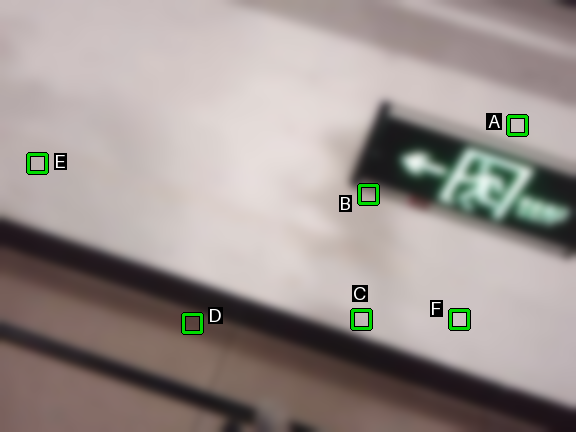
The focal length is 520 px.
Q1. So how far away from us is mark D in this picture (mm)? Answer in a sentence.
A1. The depth at mark D is 1189 millimetres.

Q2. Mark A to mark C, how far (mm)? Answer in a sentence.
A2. The estimated distance from mark C to mark A is 536 millimetres.

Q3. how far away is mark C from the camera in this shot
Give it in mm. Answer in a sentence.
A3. The distance between the lens and mark C is 1118 millimetres.

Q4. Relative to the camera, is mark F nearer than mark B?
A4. no

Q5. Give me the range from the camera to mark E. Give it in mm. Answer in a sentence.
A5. Relative to the camera, mark E sits at a depth of 1020 millimetres.

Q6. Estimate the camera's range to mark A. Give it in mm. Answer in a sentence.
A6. The distance between the camera and mark A comes out to 750 millimetres.

